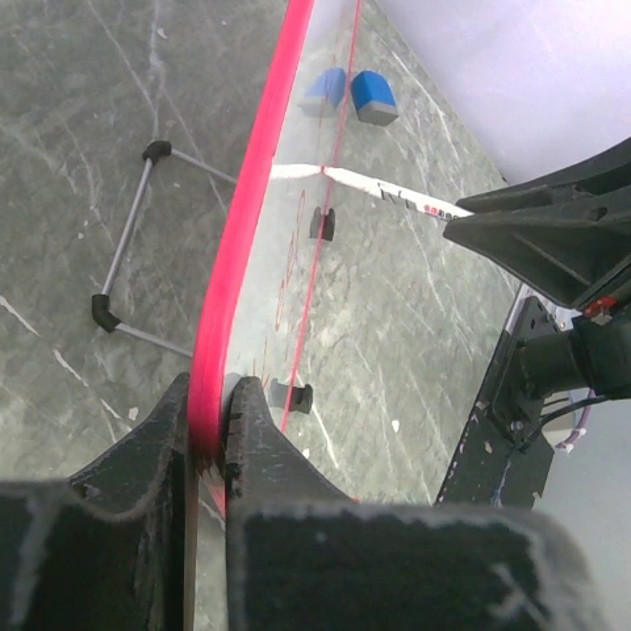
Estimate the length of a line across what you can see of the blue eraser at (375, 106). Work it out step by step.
True size ≈ 5.7 cm
Endpoints: (365, 72), (381, 126)
Size in the image = √((381 − 365)² + (126 − 72)²) = 56 px
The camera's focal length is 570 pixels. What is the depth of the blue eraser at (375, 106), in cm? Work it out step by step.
Distance = focal length × true size / size in the image = 570 × 5.7 / 56 = 58.0 cm
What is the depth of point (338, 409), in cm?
45.8
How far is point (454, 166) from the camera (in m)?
0.67
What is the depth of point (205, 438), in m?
0.11
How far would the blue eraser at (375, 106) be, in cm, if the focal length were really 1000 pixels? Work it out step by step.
Distance = focal length × true size / size in the image = 1000 × 5.7 / 56 = 101.8 cm
